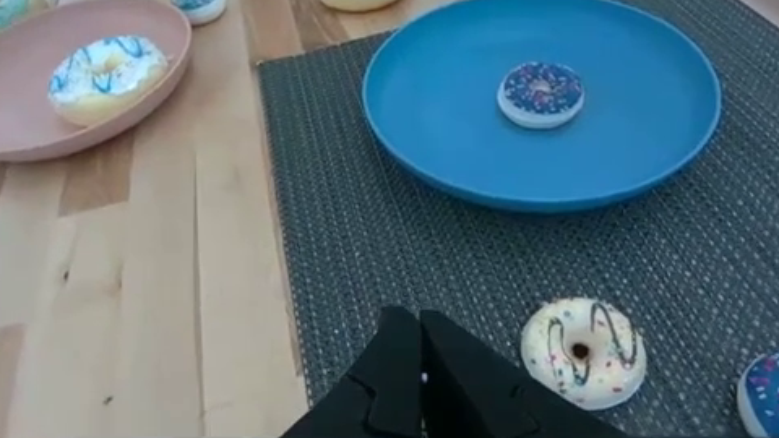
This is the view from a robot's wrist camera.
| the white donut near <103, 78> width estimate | 78 millimeters |
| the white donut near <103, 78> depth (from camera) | 345 millimeters |
